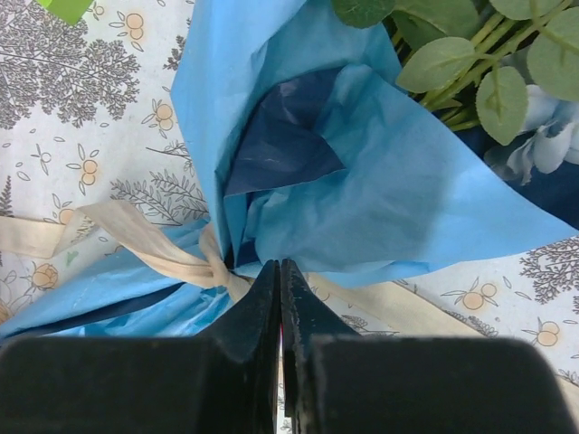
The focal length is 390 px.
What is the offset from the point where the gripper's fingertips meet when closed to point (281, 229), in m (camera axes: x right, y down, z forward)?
(0.000, -0.015, 0.019)

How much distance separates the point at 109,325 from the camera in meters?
0.212

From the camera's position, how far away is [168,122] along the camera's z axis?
0.799ft

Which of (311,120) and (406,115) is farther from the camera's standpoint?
(311,120)

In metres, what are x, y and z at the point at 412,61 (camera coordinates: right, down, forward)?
(0.049, -0.063, 0.159)

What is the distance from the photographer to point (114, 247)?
0.824 ft

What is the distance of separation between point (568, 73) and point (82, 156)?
0.258 m

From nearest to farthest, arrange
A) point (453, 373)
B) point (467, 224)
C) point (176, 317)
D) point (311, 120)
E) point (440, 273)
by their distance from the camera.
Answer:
1. point (453, 373)
2. point (467, 224)
3. point (311, 120)
4. point (176, 317)
5. point (440, 273)

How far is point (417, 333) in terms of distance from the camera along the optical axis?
0.772ft

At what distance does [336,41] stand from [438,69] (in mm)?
44

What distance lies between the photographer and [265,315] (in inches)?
3.54

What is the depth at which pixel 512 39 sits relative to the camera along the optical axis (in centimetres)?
14.9

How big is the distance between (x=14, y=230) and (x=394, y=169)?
25.1 centimetres

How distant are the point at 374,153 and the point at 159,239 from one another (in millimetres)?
107

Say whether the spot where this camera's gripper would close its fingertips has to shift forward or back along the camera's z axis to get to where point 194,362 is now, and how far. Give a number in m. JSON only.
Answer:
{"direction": "back", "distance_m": 0.117}

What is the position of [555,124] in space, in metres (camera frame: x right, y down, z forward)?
(0.110, -0.038, 0.162)

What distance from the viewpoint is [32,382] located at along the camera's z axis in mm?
31

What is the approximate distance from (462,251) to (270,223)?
0.078 m

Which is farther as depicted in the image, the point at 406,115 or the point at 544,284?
the point at 544,284

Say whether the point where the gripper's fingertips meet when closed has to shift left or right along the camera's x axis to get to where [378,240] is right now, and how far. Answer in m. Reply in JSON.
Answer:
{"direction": "right", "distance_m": 0.037}

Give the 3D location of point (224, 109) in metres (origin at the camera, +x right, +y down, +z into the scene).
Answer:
(-0.025, -0.041, 0.148)

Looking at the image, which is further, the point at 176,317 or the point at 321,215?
the point at 176,317

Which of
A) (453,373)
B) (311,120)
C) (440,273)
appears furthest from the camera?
(440,273)

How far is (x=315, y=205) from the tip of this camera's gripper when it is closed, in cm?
3.0

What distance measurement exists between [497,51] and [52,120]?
255 mm

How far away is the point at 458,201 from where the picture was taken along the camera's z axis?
0.137 meters

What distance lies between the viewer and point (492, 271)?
0.230 m
